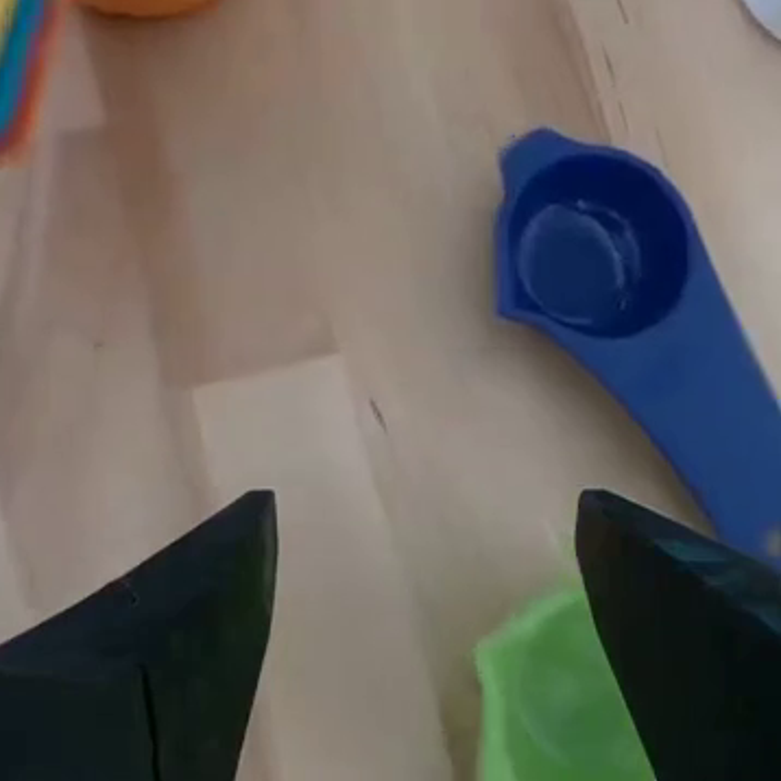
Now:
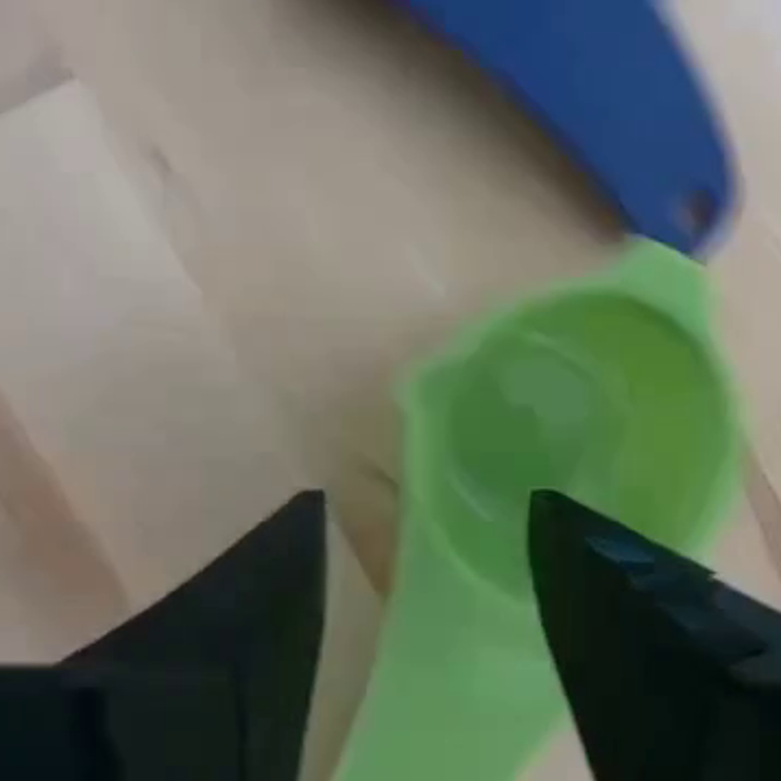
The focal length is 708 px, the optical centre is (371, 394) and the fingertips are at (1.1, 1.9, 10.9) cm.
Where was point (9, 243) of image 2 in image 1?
[264, 448]
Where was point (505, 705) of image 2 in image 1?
out of view
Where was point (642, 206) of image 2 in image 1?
[736, 527]
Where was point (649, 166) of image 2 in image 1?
[746, 498]
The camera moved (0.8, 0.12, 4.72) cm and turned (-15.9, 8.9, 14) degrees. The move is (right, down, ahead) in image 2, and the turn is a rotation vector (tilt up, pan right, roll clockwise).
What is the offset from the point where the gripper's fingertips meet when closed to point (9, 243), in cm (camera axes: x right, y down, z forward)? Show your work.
Same point in image 1: (264, 448)
Lens distortion: small
Without the rotation = (264, 448) rotated by (15.9, -8.9, -14) degrees = (139, 289)
Parallax in x = 139 - 9 = 130 px
Pixels from centre = 139 - 371 = -232 px
Depth = (focal length · move right - pixels from centre · move ahead) / parallax = (708 · 0.8 - (-232) · 4.72) / 130 = (566.4 - (-1095.04)) / 130 = 1661.44 / 130 = 12.8 cm
Right of the camera = (x - centre x) · depth / focal length = (9 - 371) · 12.8 / 708 = -6.5 cm
Down from the camera = (y - centre y) · depth / focal length = (243 - 394) · 12.8 / 708 = -2.7 cm
From the fingertips = (right, down, depth) - fingertips = (-6.5, -2.7, 12.8) - (1.1, 1.9, 10.9) = (-7.6, -4.6, 1.9) cm
Between the fingers? no
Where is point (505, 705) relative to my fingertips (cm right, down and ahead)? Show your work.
Same point in image 1: out of view, so can't triangulate
Estimated depth ≈ 14.6 cm
Right of the camera = (x - centre x) · depth / focal length = (505 - 371) · 14.6 / 708 = 2.8 cm
Down from the camera = (y - centre y) · depth / focal length = (705 - 394) · 14.6 / 708 = 6.4 cm
From the fingertips = (right, down, depth) - fingertips = (2.8, 6.4, 14.6) - (1.1, 1.9, 10.9) = (1.7, 4.5, 3.7) cm
Between the fingers? no
